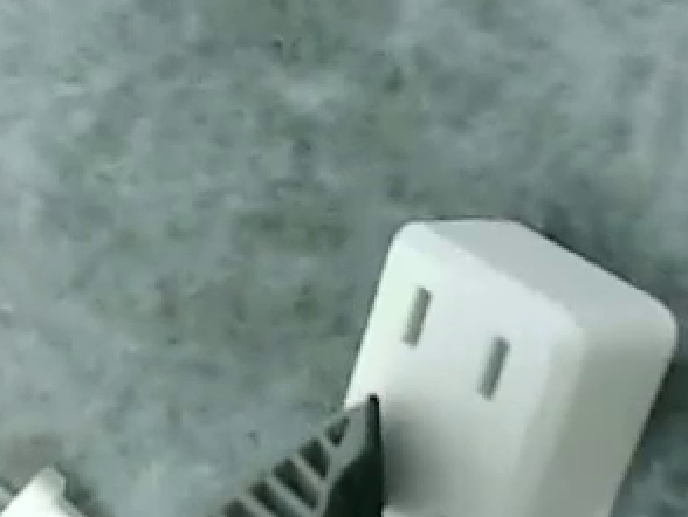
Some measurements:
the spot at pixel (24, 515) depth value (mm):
153
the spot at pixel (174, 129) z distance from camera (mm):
145
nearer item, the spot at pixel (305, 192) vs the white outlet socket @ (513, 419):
white outlet socket @ (513, 419)
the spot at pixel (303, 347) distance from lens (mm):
145
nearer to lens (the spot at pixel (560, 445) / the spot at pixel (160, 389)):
spot at pixel (560, 445)
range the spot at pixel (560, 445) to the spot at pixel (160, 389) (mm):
67
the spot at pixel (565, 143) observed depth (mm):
126
